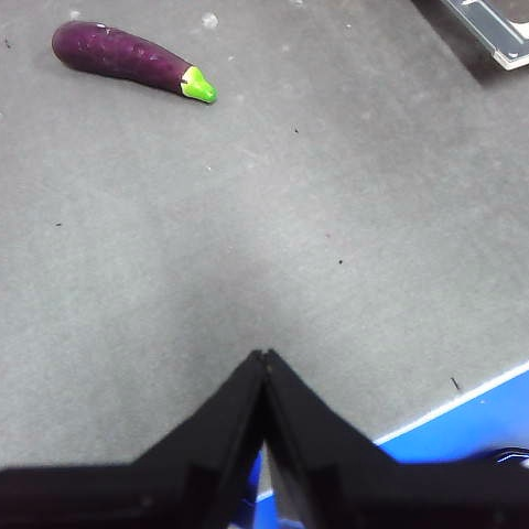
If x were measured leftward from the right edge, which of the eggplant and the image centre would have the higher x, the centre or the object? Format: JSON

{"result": "the object"}

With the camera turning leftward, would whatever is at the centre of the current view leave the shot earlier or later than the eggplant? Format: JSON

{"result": "earlier"}

